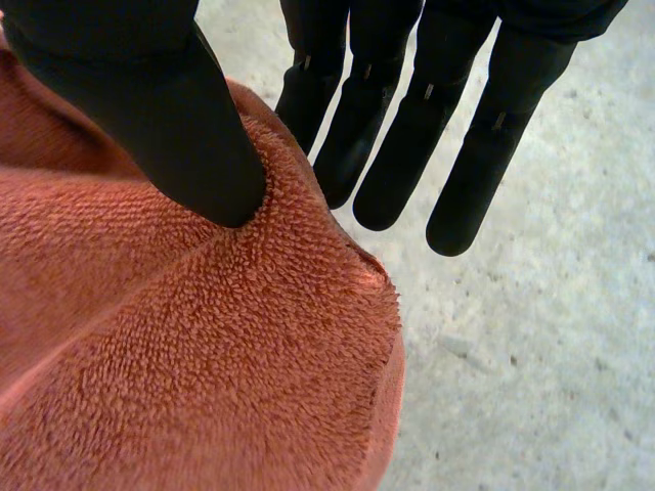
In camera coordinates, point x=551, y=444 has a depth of 47.3 cm.
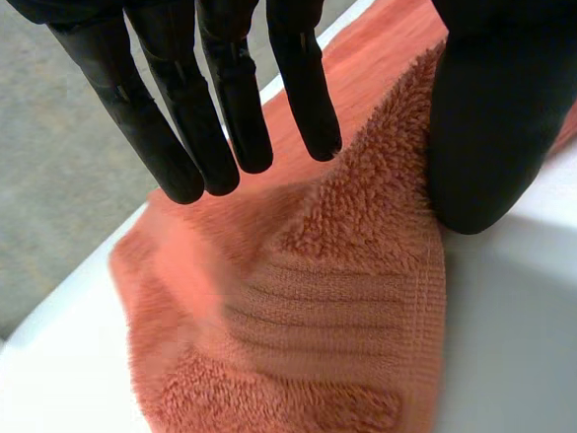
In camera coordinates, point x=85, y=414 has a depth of 24.9 cm.
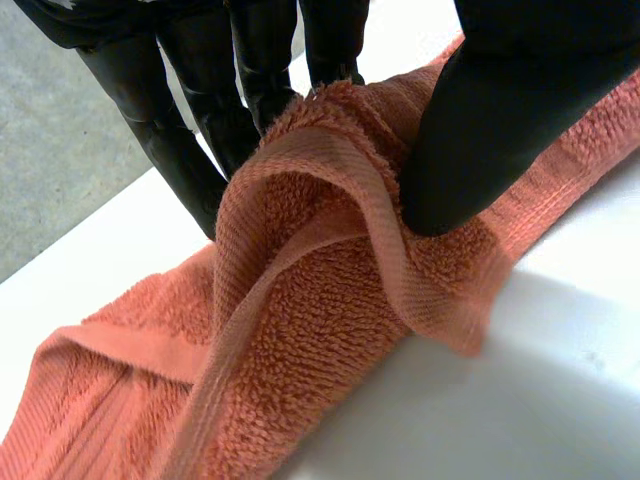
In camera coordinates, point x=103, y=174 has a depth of 55.4 cm.
